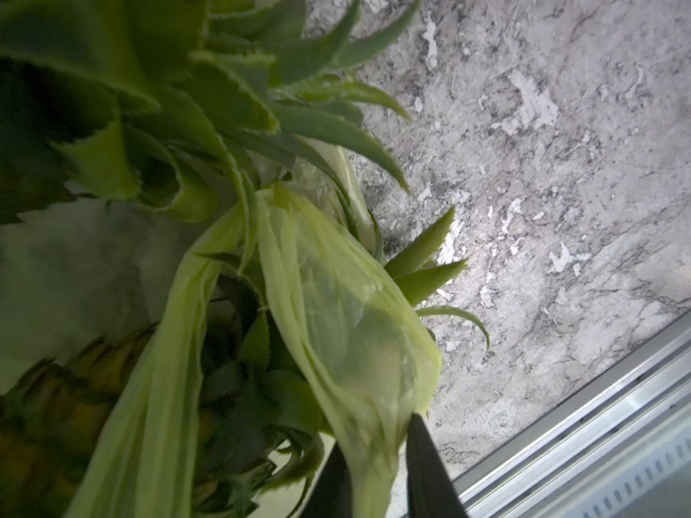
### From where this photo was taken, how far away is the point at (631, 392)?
19.8 cm.

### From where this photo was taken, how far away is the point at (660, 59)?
13.8 cm.

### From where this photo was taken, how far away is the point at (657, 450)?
21.6 cm.

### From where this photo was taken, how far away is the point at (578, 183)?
15.3 cm.

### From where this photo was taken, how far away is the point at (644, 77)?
14.0 cm.

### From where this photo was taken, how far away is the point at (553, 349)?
18.2 cm.

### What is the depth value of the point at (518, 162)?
14.8 cm.

